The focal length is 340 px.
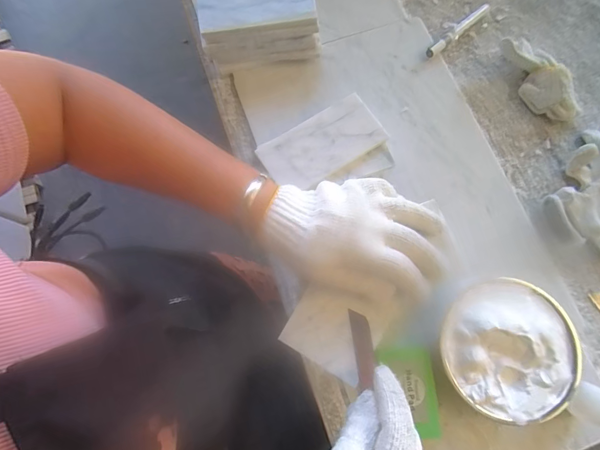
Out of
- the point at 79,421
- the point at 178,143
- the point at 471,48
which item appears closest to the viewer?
the point at 79,421

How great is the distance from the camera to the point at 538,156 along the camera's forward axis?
0.48 metres

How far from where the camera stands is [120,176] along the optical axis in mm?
315

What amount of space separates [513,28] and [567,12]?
0.09 meters

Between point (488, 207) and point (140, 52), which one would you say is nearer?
point (488, 207)

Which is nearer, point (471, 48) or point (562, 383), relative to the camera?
point (562, 383)

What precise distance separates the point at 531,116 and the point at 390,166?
245 mm

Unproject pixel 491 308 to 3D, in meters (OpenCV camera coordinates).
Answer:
(0.208, 0.090, 0.364)

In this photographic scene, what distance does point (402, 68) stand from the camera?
1.651 feet

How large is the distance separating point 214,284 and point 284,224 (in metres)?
0.24

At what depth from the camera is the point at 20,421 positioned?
0.553 feet

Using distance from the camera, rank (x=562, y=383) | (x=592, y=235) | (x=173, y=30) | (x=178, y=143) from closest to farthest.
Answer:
(x=178, y=143) < (x=562, y=383) < (x=592, y=235) < (x=173, y=30)

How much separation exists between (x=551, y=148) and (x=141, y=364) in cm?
56.5

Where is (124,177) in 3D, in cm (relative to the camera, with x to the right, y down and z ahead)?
(-16.2, -4.4, 31.5)

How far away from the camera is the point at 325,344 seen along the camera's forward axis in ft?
0.95

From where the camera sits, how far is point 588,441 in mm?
378

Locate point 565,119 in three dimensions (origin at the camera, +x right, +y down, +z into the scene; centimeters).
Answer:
(37.8, -14.9, 48.2)

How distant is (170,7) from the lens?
1476 mm

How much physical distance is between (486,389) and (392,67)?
43.6 centimetres

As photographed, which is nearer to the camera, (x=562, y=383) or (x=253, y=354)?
(x=562, y=383)

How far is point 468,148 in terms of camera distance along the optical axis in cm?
47.2

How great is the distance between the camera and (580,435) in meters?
0.38

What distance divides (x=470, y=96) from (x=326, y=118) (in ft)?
0.77
